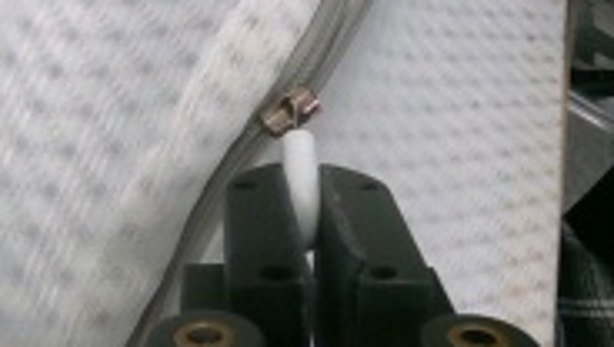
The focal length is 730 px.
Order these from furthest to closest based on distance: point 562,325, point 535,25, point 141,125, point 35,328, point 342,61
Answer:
point 562,325, point 535,25, point 342,61, point 141,125, point 35,328

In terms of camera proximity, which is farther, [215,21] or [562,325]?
[562,325]

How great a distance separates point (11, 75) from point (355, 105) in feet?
0.28

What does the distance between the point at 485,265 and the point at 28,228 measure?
0.355ft

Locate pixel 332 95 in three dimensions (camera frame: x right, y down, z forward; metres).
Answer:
(0.006, -0.020, 0.189)

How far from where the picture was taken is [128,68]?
0.17 metres

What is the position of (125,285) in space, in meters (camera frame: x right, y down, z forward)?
(-0.036, 0.022, 0.139)

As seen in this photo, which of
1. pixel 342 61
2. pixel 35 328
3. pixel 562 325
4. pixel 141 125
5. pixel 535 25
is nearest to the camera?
pixel 35 328

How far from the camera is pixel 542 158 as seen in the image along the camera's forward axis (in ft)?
0.68

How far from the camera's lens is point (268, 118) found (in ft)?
0.54

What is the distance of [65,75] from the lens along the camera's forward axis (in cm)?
15.8

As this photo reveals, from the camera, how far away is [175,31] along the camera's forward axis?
172 millimetres

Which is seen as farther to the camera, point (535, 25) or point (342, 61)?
point (535, 25)

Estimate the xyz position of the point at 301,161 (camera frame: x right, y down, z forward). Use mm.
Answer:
(-1, -2, 117)

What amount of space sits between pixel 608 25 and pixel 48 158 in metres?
1.58

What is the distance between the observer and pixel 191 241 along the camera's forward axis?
0.488 feet

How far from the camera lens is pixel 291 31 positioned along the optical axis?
175 mm

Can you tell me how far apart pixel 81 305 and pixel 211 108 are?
54 mm

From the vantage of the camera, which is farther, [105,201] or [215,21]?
[215,21]

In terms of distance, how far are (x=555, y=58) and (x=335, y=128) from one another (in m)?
0.08

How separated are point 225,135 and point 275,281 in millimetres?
82

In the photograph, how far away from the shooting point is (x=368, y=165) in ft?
0.60

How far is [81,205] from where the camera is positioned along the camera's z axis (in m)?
0.14
